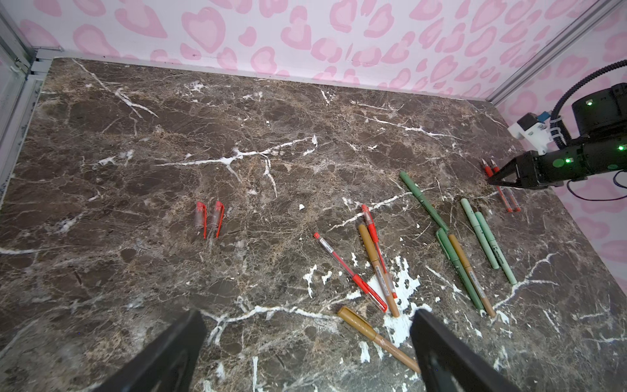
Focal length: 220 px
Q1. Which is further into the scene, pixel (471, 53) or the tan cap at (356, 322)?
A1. pixel (471, 53)

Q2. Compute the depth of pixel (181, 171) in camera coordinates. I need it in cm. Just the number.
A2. 33.7

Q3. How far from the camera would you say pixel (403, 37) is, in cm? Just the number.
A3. 51.0

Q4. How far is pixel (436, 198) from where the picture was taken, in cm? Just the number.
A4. 46.6

